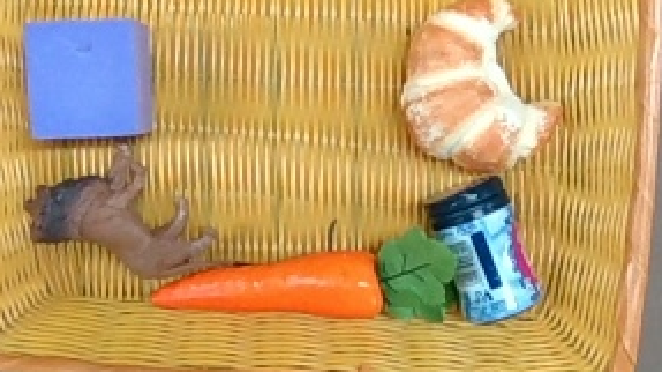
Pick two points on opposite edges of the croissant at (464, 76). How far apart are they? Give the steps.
Physical size ≈ 9.7 cm
Edges: (434, 13), (509, 167)
Apparent size = √((509 − 434)² + (167 − 13)²) = 171 px
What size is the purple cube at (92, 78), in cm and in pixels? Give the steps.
Physical size ≈ 6.7 cm
Edges: (27, 81), (152, 77)
Apparent size = √((152 − 27)² + (81 − 77)²) = 125 px
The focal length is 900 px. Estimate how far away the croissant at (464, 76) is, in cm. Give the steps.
Distance from the camera = focal length × physical size ÷ apparent size = 900 × 9.7 ÷ 171 = 51.1 cm
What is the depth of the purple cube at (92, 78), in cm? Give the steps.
Distance from the camera = focal length × physical size ÷ apparent size = 900 × 6.7 ÷ 125 = 48.2 cm
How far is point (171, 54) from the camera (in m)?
0.536
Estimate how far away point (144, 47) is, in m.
0.498
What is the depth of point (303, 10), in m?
0.531
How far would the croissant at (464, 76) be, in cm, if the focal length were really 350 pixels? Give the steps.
Distance from the camera = focal length × physical size ÷ apparent size = 350 × 9.7 ÷ 171 = 19.9 cm
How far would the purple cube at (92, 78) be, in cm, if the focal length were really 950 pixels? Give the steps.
Distance from the camera = focal length × physical size ÷ apparent size = 950 × 6.7 ÷ 125 = 50.9 cm
